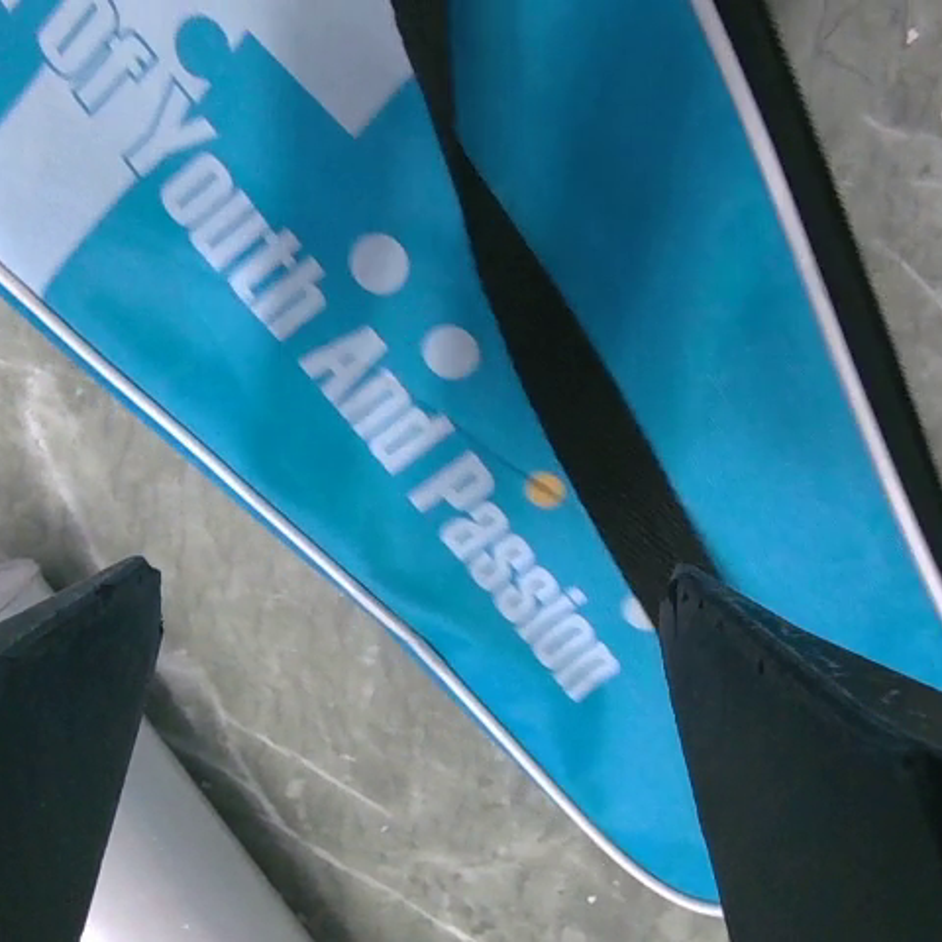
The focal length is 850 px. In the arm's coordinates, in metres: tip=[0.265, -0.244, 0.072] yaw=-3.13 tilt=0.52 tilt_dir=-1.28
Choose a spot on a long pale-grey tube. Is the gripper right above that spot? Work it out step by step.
Long pale-grey tube: pixel (185, 891)
Going straight down, the gripper lands at: (457, 462)
Offset right in the picture ≈ -0.069 m
Offset up in the picture ≈ -0.121 m
Picture right, in the arm's axes = (cos(yaw), sin(yaw)) = (cos(-3.13), sin(-3.13)) = (-1.000, -0.012)
Picture up, in the arm's axes = (-sin(yaw), cos(yaw)) = (0.012, -1.000)
Move = offset right × picture right + offset up × picture up = -0.069 × (-1.000, -0.012) + (-0.121) × (0.012, -1.000) = (0.068, 0.122) m
Target = tip + move = (0.265, -0.244) + (0.068, 0.122) = (0.333, -0.122) m
Length of the move = √(0.068² + 0.122²) = 0.140 m
Lined up (within 0.02 m)? 0.140 ≥ 0.02, so no
